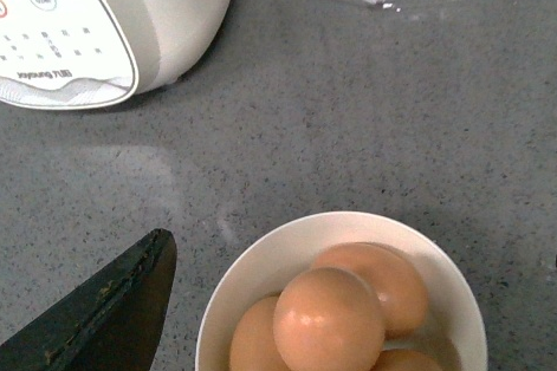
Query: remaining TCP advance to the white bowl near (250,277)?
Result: 8.1 centimetres
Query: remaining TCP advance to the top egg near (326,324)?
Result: 3.1 centimetres
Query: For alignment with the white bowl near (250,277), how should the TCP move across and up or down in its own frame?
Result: left by 4.1 centimetres, then down by 9.7 centimetres
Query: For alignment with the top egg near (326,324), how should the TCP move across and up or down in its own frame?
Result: left by 0.6 centimetres, then down by 6.5 centimetres
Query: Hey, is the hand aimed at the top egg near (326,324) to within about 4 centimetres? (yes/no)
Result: no
